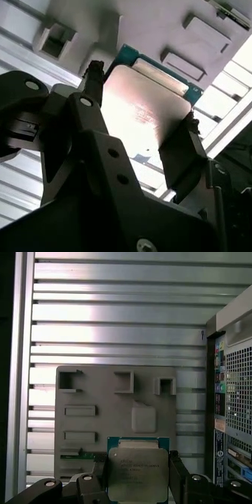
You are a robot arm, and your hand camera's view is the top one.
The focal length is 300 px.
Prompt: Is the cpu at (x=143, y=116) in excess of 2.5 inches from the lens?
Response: Yep.

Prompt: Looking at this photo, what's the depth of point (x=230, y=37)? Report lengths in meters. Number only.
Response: 0.353

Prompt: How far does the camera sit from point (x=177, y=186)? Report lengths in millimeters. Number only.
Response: 134

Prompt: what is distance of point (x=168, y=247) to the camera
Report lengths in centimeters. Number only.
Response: 6.7

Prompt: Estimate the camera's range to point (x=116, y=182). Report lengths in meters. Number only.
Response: 0.075

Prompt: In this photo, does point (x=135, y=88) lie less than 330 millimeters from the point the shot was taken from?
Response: Yep.

